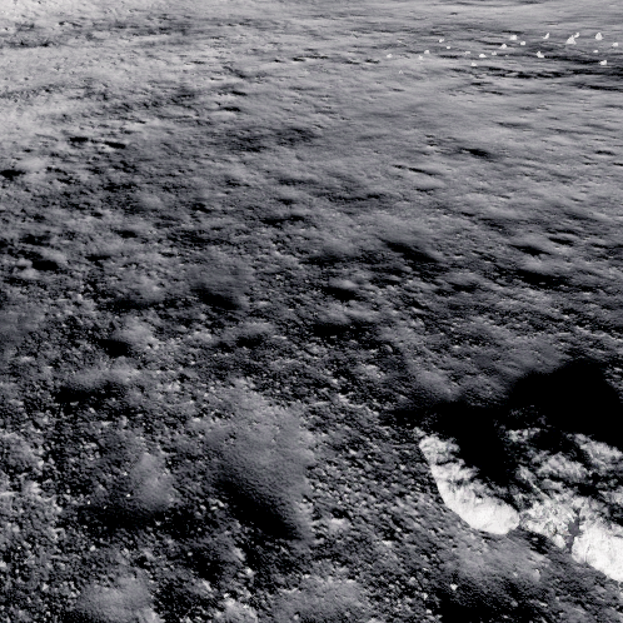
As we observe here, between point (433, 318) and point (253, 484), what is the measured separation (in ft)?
13.2

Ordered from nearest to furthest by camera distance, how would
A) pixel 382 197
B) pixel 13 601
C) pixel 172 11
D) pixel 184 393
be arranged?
pixel 13 601 → pixel 184 393 → pixel 382 197 → pixel 172 11

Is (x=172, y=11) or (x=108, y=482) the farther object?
(x=172, y=11)

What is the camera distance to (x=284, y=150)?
43.3ft

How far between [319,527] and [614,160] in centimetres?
1232

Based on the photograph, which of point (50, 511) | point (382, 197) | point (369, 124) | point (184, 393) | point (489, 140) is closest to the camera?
point (50, 511)

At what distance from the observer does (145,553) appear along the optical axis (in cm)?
442

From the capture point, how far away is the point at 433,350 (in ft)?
20.9

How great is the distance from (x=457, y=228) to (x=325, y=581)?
754cm

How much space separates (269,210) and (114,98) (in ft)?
47.9

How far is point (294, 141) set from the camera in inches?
539

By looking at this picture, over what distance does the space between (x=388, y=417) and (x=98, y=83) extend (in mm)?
24370

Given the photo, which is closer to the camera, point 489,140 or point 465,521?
point 465,521

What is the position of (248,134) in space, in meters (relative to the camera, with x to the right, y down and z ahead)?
(-2.30, -6.47, 14.58)

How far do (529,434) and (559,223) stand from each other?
607cm

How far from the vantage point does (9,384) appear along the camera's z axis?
632cm

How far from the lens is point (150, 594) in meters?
4.13

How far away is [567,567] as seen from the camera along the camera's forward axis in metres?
4.04

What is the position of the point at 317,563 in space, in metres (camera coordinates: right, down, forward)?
(0.06, 2.66, 4.23)

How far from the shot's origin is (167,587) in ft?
13.7

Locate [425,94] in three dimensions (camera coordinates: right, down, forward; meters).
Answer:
(4.57, -8.67, 16.00)

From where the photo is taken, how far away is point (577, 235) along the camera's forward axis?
8.65 meters

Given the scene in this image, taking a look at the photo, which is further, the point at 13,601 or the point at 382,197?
the point at 382,197
